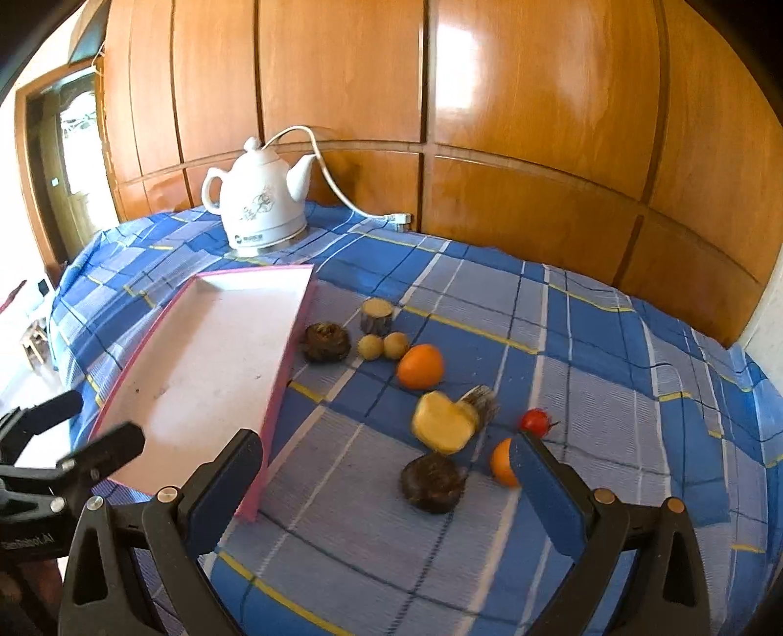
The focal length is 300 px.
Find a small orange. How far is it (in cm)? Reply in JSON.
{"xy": [420, 370], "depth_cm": 24.6}
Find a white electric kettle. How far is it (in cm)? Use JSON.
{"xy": [262, 193], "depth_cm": 39.5}
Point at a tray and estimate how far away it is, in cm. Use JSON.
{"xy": [208, 374], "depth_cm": 26.4}
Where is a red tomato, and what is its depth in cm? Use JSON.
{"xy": [537, 422], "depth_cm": 21.7}
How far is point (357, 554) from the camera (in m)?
0.16
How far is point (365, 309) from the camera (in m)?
0.31
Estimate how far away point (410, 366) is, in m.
0.25
